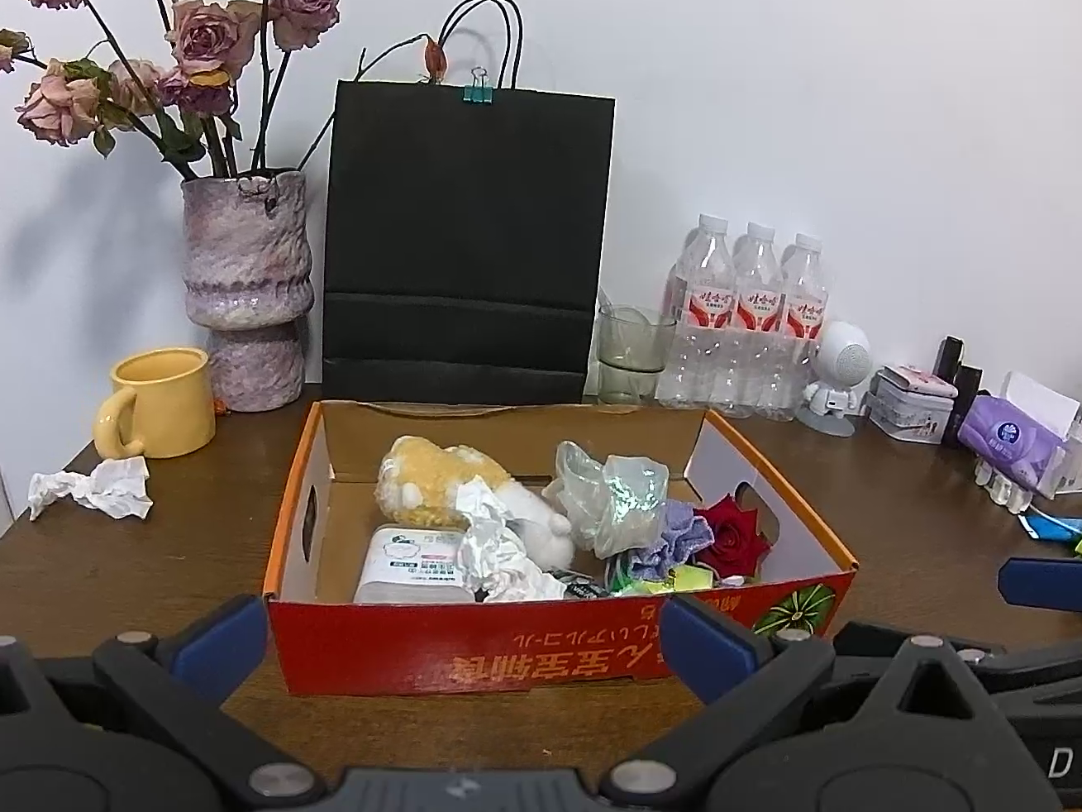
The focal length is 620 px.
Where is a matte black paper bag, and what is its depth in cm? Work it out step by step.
Location: (465, 216)
Edges: (326, 237), (599, 254)
Size in the image = sqrt((599 - 326)**2 + (254 - 237)**2) = 274 px
Physical size ~ 24.8 cm
Distance from the camera = focal length * physical size / size in the image = 620 * 24.8 / 274 = 56.1 cm
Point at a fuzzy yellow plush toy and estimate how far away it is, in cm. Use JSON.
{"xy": [419, 480], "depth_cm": 36.2}
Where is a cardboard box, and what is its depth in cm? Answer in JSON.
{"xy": [336, 649], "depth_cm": 28.3}
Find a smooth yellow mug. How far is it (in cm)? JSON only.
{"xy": [158, 410], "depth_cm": 49.3}
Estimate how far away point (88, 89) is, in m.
0.363
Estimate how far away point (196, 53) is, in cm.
36.2
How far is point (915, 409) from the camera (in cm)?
64.1
